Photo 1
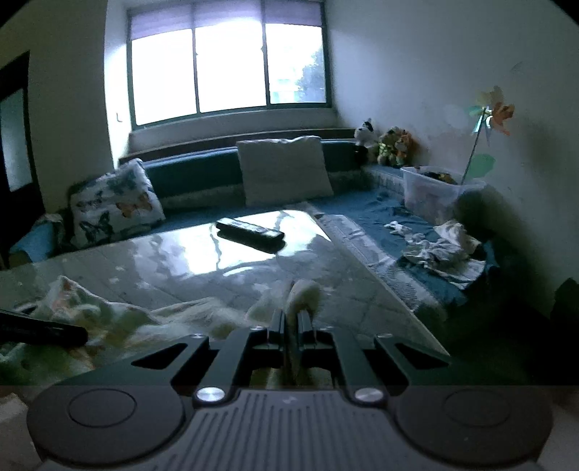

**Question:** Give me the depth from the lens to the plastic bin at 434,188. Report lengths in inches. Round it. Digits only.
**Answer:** 46

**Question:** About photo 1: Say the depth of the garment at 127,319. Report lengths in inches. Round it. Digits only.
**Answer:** 9

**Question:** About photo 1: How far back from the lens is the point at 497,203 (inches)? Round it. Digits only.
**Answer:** 40

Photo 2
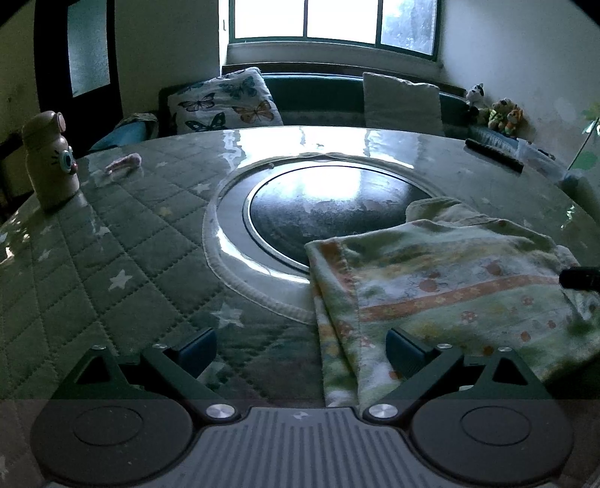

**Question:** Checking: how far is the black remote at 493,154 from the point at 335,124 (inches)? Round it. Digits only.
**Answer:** 55

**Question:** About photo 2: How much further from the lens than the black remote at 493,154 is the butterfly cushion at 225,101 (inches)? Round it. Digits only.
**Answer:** 33

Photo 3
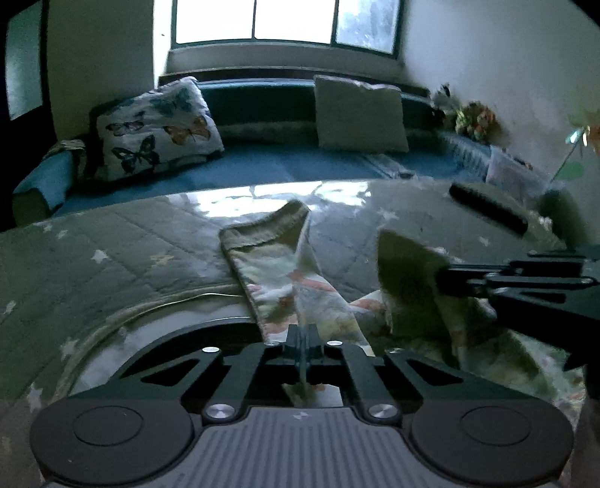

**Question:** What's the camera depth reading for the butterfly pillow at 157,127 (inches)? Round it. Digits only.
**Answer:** 44

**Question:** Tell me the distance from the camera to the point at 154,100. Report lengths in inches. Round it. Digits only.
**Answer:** 43

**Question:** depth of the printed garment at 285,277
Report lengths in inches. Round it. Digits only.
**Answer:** 9

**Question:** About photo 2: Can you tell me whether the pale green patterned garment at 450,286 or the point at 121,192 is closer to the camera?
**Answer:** pale green patterned garment at 450,286

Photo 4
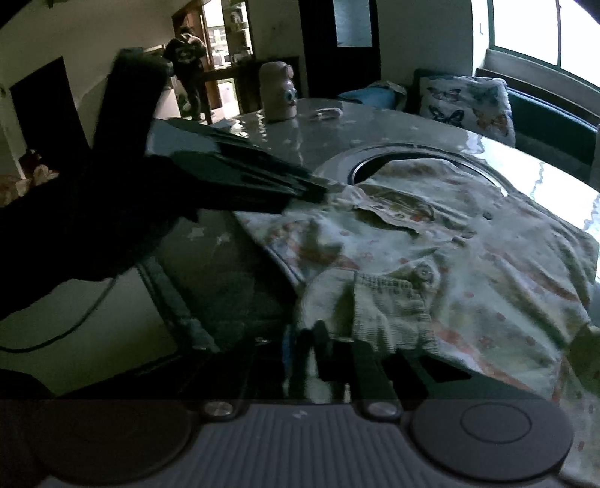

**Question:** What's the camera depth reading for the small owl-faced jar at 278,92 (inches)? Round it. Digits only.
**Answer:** 23

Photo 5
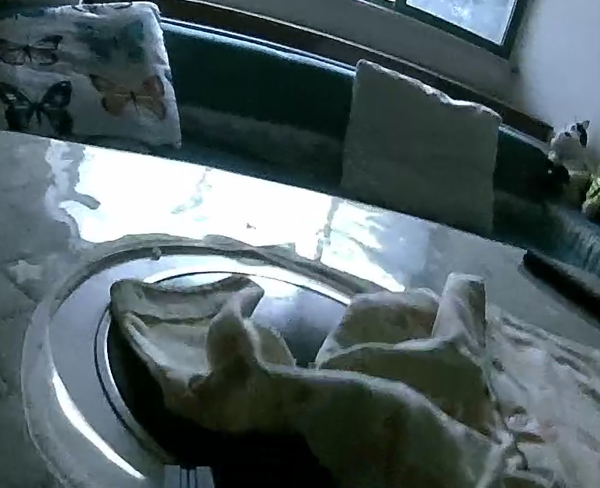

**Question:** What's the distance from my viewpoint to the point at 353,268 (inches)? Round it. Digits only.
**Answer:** 21

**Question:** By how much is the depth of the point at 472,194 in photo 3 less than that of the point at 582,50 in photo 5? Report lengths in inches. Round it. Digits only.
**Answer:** 77

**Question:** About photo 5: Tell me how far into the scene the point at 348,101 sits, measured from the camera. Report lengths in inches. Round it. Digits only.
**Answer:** 78

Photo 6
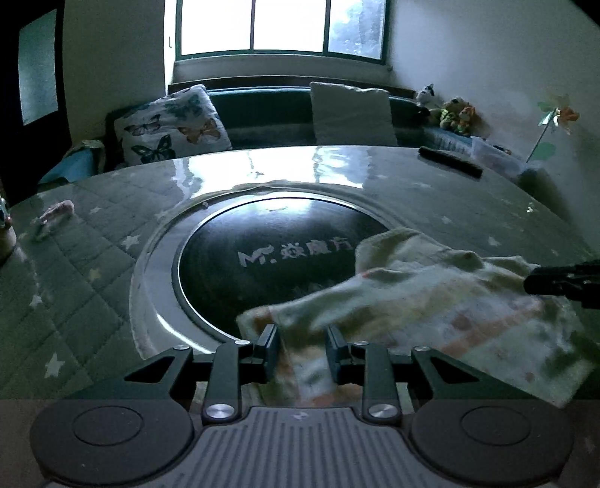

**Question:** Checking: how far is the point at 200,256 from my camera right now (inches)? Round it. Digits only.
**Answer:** 10

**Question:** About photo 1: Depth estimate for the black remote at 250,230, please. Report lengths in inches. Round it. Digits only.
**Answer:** 20

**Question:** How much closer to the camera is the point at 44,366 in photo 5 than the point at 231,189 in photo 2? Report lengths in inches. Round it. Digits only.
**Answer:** 2

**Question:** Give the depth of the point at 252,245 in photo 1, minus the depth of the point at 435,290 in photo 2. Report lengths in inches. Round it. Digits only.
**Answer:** 12

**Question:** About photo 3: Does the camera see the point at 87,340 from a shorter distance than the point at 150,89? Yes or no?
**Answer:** yes

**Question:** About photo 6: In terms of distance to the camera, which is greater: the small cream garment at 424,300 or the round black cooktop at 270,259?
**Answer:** round black cooktop

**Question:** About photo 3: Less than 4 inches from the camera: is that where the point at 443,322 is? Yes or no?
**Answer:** no

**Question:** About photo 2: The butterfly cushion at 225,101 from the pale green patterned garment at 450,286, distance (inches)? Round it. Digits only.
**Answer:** 64

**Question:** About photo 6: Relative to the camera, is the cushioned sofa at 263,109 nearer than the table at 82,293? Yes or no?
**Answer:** no

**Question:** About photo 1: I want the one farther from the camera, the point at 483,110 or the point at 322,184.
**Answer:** point at 322,184

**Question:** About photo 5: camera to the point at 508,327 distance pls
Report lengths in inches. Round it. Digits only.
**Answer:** 21

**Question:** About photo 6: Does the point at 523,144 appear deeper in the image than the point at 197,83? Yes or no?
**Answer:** no

